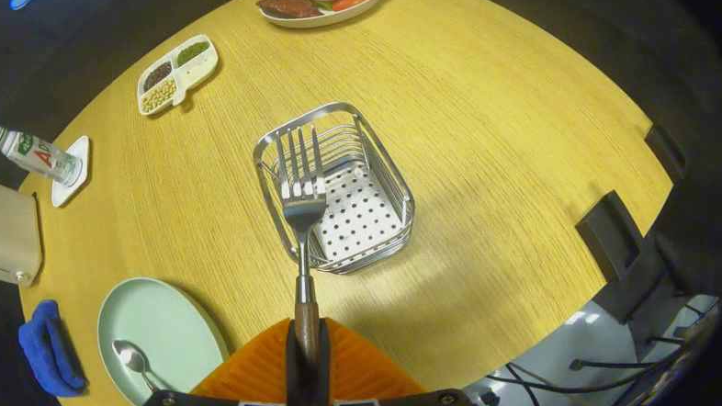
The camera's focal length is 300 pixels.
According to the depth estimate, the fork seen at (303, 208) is 15.4 cm from the camera.
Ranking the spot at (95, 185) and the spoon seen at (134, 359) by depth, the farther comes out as the spot at (95, 185).
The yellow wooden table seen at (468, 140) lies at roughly 27.2 cm from the camera.
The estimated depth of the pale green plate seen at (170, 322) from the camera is 23.5 cm.
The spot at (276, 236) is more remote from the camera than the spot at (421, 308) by 4.5 cm.
